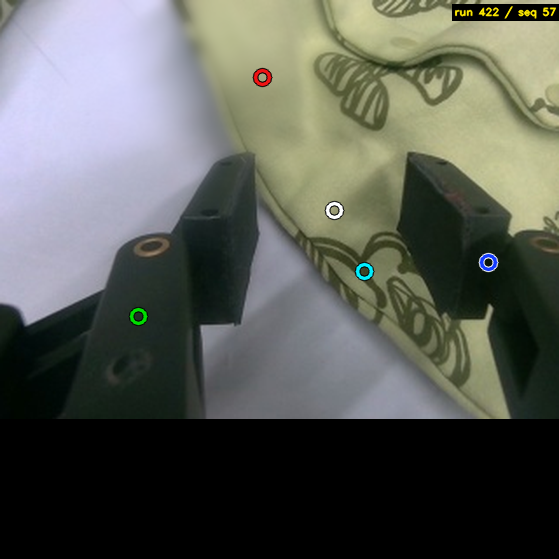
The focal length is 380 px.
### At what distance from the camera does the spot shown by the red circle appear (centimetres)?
10.6

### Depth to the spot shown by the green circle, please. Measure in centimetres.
5.3

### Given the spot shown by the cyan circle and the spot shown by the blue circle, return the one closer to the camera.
spot shown by the blue circle

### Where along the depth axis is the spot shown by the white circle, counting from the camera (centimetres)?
10.0

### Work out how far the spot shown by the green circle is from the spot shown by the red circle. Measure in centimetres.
7.5

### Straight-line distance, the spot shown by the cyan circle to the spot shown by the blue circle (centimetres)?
3.4

